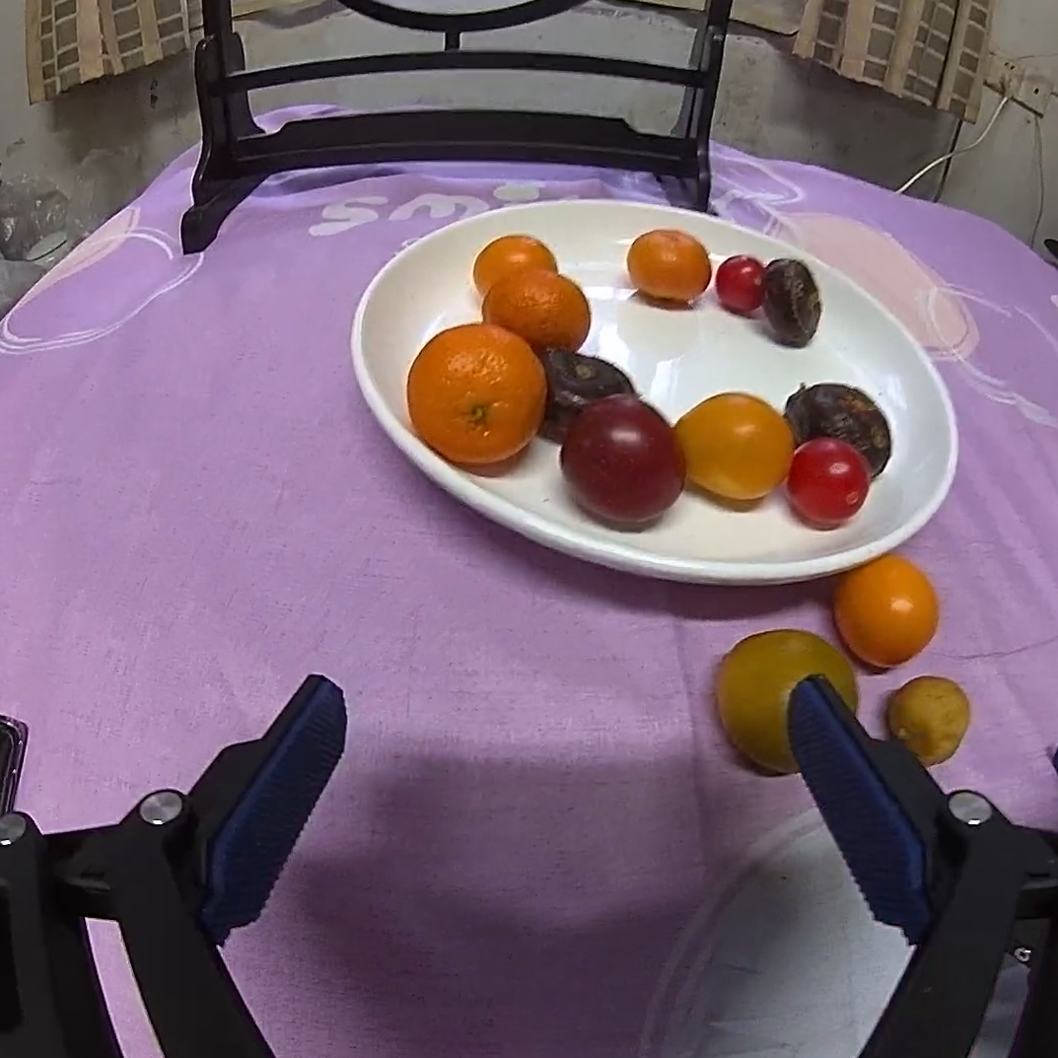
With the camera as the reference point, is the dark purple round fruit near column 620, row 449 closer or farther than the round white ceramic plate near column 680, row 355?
Closer
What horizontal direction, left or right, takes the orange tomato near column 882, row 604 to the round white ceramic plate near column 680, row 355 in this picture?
Left
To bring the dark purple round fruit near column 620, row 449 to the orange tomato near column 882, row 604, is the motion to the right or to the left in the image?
Right
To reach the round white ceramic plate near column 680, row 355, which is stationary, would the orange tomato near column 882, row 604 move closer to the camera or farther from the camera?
Farther
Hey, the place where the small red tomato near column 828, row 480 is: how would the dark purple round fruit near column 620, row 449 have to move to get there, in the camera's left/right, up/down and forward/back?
72 millimeters to the right, 7 millimeters down, 13 millimeters forward
